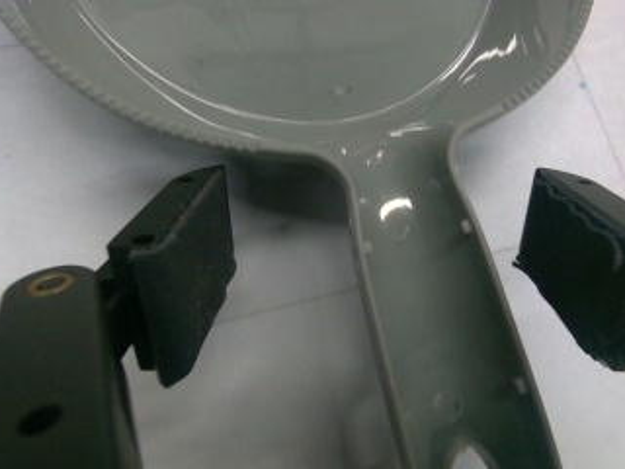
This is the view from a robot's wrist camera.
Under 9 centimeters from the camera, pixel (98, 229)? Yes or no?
No.

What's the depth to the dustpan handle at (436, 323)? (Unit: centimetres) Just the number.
8.6

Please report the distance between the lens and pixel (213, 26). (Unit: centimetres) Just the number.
12.6

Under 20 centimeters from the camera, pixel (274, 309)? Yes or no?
Yes.

